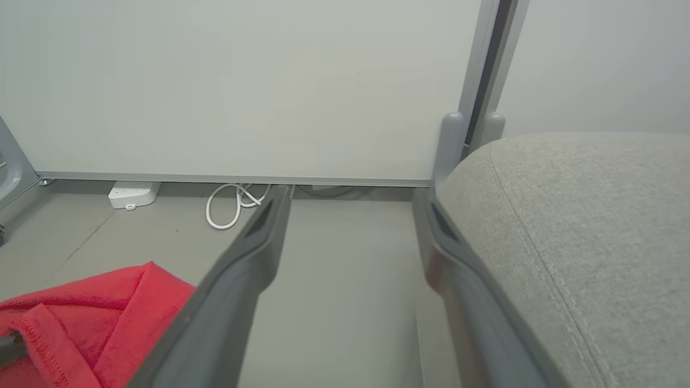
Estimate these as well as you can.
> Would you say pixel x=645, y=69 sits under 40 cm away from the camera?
no
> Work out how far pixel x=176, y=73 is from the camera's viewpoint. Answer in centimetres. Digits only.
56.4
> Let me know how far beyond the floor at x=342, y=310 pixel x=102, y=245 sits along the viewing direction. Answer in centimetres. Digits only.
11.2
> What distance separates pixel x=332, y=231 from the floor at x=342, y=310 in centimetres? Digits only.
18.9
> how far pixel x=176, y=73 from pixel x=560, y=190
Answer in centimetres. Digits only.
61.8
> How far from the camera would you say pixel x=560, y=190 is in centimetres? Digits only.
22.4
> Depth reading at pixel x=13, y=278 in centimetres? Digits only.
58.5
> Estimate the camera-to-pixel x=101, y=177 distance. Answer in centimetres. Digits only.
72.4
